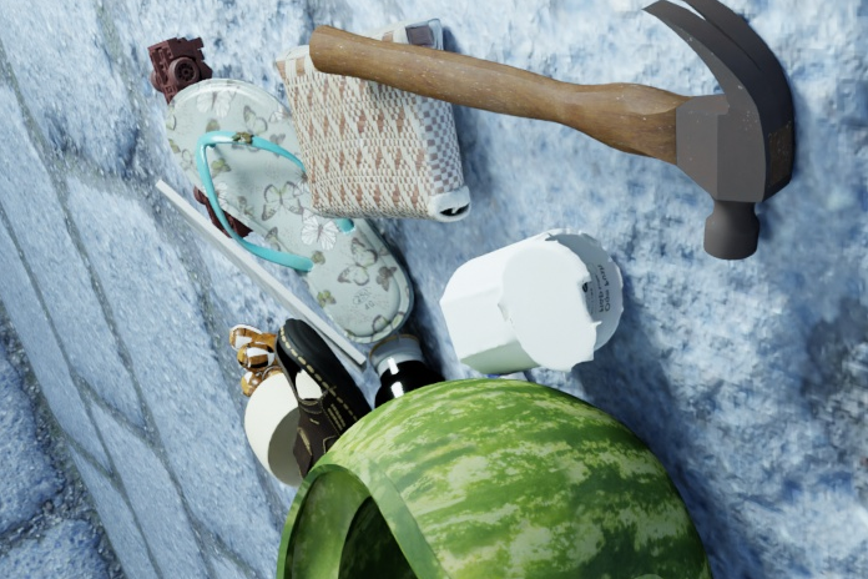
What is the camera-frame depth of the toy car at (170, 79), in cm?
98.8
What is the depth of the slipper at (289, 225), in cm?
88.8
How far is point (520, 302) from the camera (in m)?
0.614
